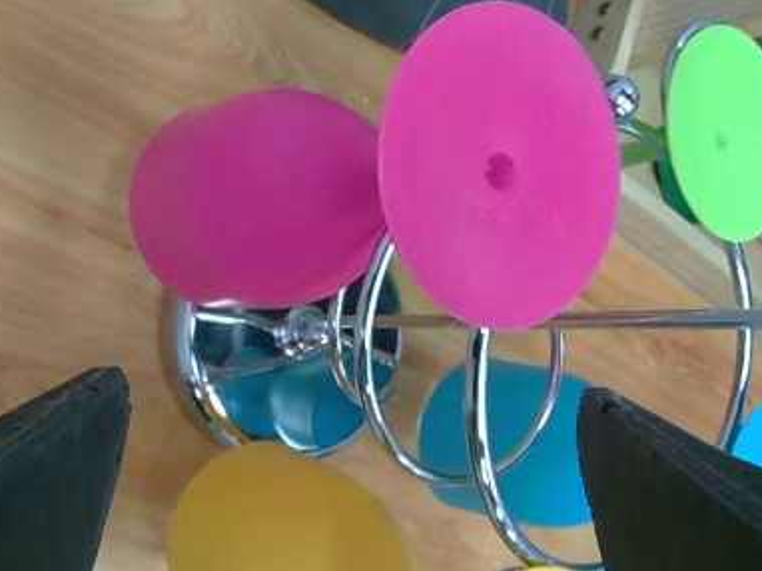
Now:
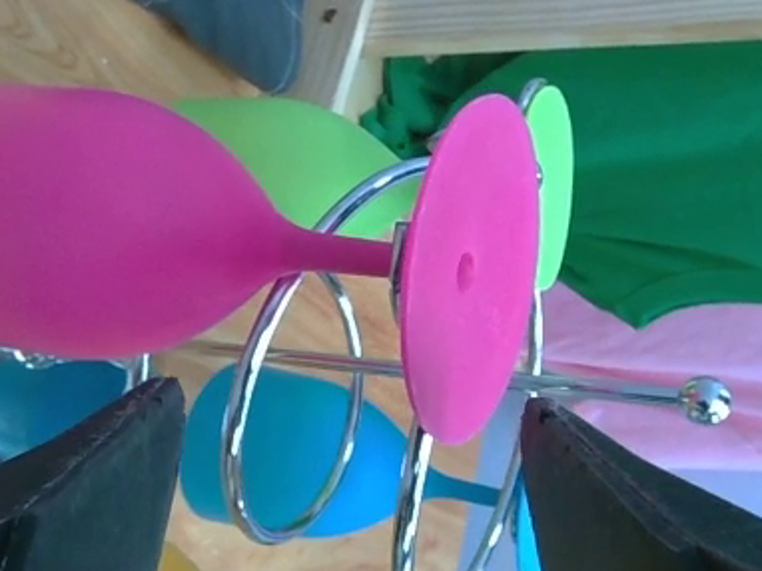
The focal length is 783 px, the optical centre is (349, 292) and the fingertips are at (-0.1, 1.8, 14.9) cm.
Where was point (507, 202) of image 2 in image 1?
[559, 111]
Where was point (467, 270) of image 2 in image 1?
[507, 171]
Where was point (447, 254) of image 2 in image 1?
[464, 151]
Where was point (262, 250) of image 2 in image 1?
[366, 191]
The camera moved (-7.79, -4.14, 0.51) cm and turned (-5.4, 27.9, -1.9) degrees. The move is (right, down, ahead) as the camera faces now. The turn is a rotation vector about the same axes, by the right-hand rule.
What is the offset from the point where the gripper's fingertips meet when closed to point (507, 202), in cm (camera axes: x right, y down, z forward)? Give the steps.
Match in image 1: (559, 111)
Lens distortion: small
Without the rotation = (559, 111) rotated by (5.4, -27.9, 1.9) degrees = (177, 33)
Shift in x = 177 − 507 = -330 px
Pixels from centre = 177 − 349 = -172 px
Depth = (focal length × move right − pixels from centre × move ahead) ÷ shift = (783 × (-7.79) − (-172) × 0.51) ÷ (-330) = (-6099.57 − (-87.72)) ÷ (-330) = -6011.85 ÷ (-330) = 18.2 cm
Right of the camera = (x − centre x) × depth ÷ focal length = (507 − 349) × 18.2 ÷ 783 = 3.7 cm
Down from the camera = (y − centre y) × depth ÷ focal length = (202 − 292) × 18.2 ÷ 783 = -2.1 cm
From the fingertips = (right, down, depth) − fingertips = (3.7, -2.1, 18.2) − (-0.1, 1.8, 14.9) = (3.8, -3.9, 3.3) cm
Would the fingertips close on that exact spot? no
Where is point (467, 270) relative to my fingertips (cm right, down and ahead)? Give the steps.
Match in image 1: (507, 171)
Lens distortion: small
Without the rotation = (507, 171) rotated by (5.4, -27.9, 1.9) degrees = (122, 88)
Shift in x = 122 − 467 = -345 px
Pixels from centre = 122 − 349 = -227 px
Depth = (focal length × move right − pixels from centre × move ahead) ÷ shift = (783 × (-7.79) − (-227) × 0.51) ÷ (-345) = (-6099.57 − (-115.77)) ÷ (-345) = -5983.8 ÷ (-345) = 17.3 cm
Right of the camera = (x − centre x) × depth ÷ focal length = (467 − 349) × 17.3 ÷ 783 = 2.6 cm
Down from the camera = (y − centre y) × depth ÷ focal length = (270 − 292) × 17.3 ÷ 783 = -0.5 cm
From the fingertips = (right, down, depth) − fingertips = (2.6, -0.5, 17.3) − (-0.1, 1.8, 14.9) = (2.7, -2.3, 2.4) cm
Would the fingertips close on that exact spot? no
